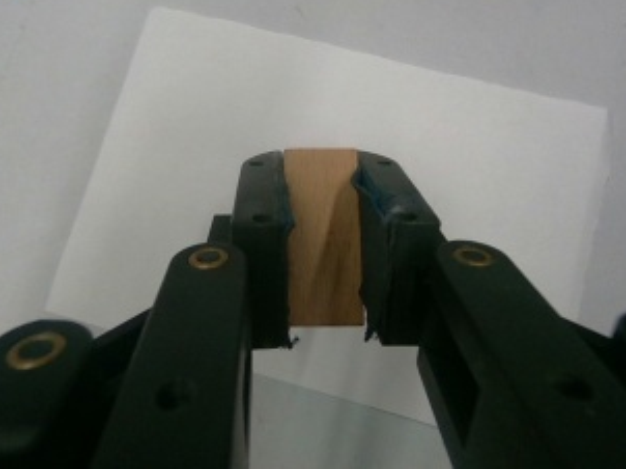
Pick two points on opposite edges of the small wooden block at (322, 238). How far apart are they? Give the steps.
Actual span ≈ 3.9 cm
Opposite edges: (320, 149), (325, 324)
Span in pixels = sqrt((325 - 320)^2 + (324 - 149)^2) = 175 px
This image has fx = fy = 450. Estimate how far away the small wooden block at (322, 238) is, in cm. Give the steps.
Distance = focal length * actual span / span in pixels = 450 * 3.9 / 175 = 10.0 cm
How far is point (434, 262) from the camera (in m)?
0.080
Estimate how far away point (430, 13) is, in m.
0.144
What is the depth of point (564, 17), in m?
0.143
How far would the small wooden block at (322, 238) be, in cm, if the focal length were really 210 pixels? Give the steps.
Distance = focal length * actual span / span in pixels = 210 * 3.9 / 175 = 4.7 cm
